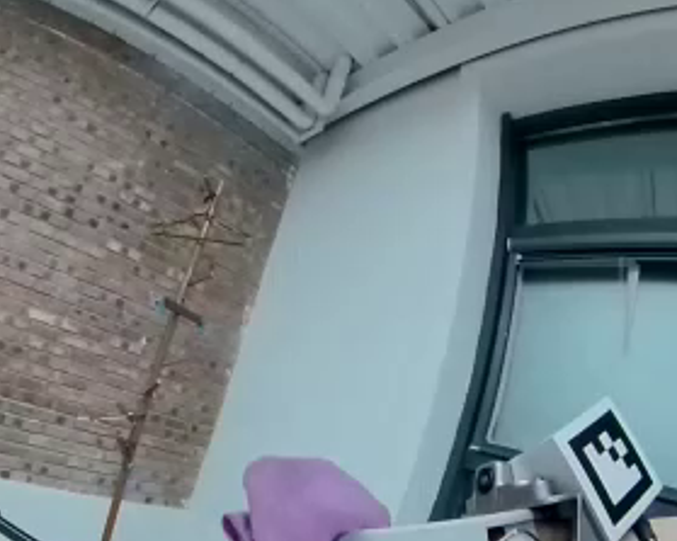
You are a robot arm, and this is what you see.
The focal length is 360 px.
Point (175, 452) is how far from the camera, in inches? Around 59.3 inches.
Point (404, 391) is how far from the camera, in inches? Around 46.4 inches.
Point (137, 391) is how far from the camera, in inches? Around 55.9 inches.
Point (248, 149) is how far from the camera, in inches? Around 83.1 inches.
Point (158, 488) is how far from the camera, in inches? Around 55.1 inches.
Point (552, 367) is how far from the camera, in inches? Around 49.2 inches.
